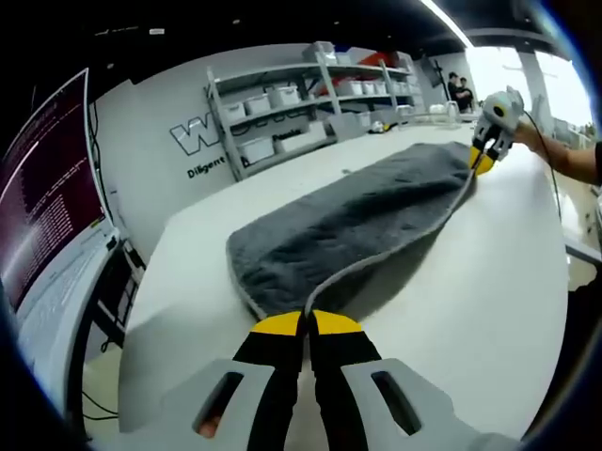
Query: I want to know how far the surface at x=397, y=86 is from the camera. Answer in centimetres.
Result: 296.0 cm.
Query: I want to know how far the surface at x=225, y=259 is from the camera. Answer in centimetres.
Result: 30.4 cm.
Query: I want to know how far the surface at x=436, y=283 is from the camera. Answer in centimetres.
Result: 14.3 cm.
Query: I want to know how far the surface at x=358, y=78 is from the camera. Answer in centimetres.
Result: 311.7 cm.
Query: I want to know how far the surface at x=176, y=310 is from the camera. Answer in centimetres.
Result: 21.4 cm.
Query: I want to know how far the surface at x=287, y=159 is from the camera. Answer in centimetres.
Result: 276.0 cm.
